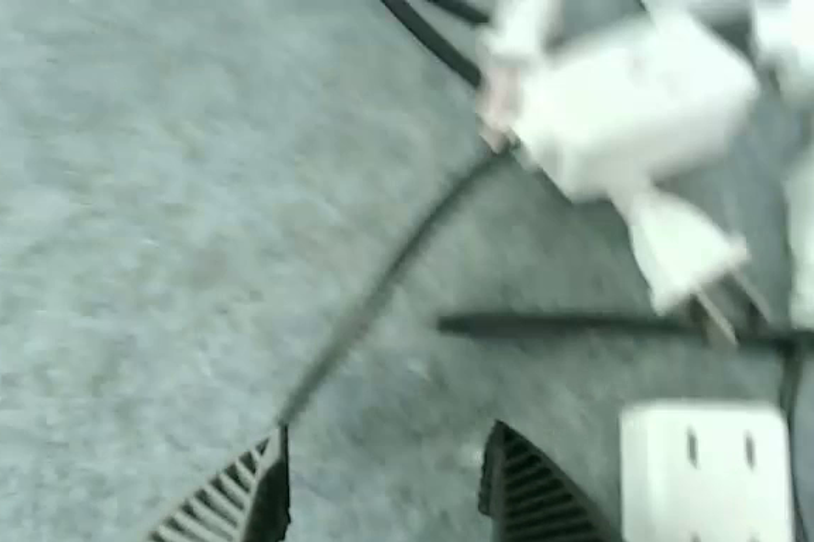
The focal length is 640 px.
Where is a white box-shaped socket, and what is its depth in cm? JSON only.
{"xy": [642, 99], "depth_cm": 14.6}
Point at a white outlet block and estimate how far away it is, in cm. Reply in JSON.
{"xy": [706, 465], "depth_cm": 13.6}
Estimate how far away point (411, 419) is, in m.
0.164
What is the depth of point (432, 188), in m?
0.176
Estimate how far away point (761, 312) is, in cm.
16.0
